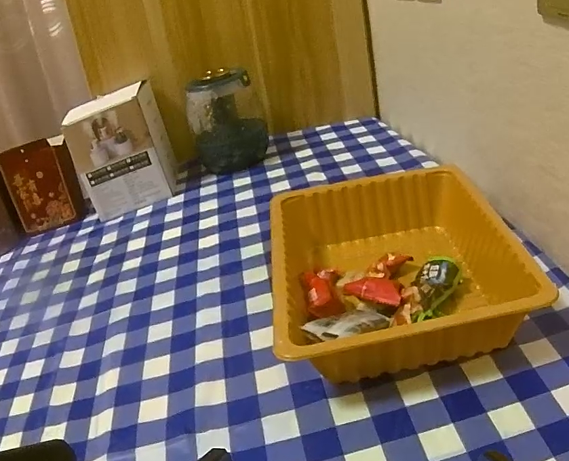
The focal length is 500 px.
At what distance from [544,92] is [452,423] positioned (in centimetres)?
32.0

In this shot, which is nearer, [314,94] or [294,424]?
[294,424]

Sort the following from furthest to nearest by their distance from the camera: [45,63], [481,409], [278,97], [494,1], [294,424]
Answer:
1. [45,63]
2. [278,97]
3. [494,1]
4. [294,424]
5. [481,409]

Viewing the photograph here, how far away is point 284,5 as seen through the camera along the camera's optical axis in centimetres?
85.2

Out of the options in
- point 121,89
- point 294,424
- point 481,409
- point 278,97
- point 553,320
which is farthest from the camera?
point 278,97

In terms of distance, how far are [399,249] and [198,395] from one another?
26.8cm

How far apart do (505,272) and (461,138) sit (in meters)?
0.286

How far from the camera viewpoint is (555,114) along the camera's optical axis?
0.420m

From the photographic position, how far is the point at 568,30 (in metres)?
0.366

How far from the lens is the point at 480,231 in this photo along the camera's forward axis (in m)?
0.466

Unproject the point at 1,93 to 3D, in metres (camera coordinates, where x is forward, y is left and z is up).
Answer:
(1.572, 1.009, 0.536)

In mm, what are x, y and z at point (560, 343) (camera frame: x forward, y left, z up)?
(373, -231, -88)

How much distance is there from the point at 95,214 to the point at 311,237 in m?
0.464

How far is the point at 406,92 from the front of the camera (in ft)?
2.640

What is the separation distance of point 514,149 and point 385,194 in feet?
0.507

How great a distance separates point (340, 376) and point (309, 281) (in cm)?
10.5

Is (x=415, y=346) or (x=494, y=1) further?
(x=494, y=1)

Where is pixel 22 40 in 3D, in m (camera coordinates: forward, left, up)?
(1.527, 0.923, 0.707)

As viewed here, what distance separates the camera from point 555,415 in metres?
0.314

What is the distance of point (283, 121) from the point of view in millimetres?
952

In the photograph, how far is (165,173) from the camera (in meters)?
0.814

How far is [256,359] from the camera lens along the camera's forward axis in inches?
17.54

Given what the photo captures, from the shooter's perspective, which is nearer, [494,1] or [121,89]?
[494,1]
